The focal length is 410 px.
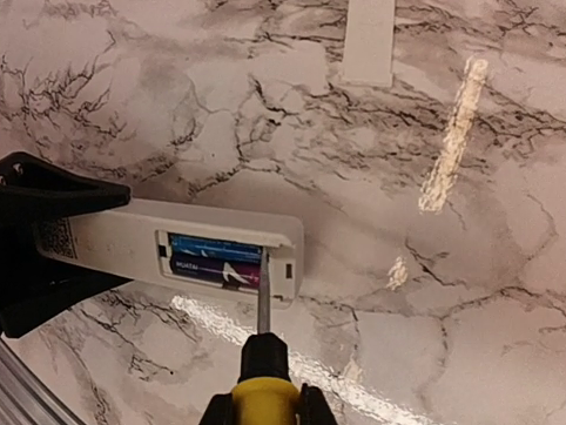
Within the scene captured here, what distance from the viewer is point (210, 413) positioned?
80mm

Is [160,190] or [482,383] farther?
[160,190]

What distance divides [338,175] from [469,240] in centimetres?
6.7

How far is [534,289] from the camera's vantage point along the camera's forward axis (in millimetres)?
154

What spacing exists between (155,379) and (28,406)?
5.92 inches

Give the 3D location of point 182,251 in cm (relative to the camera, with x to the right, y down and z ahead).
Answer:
(-4.2, 1.7, 16.8)

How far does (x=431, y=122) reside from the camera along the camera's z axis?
0.571 feet

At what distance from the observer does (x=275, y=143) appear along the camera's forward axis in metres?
0.199

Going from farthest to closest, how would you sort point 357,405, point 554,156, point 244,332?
point 244,332
point 357,405
point 554,156

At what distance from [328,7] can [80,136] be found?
0.179 metres

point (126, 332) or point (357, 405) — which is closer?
point (357, 405)

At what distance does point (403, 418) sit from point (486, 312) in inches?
2.46

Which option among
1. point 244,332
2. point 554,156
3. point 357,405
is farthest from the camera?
point 244,332

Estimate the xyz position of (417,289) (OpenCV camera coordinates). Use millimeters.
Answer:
(60, 34, 172)

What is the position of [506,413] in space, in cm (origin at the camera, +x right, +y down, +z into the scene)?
(10.5, 9.3, 15.3)

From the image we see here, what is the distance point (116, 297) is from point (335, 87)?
0.568 feet

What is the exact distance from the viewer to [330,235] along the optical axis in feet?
0.615

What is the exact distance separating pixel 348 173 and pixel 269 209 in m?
0.042

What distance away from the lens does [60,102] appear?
25.8cm

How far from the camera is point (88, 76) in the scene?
249 mm

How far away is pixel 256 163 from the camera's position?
20.2cm

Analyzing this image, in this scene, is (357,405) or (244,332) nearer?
(357,405)

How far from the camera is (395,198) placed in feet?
0.585
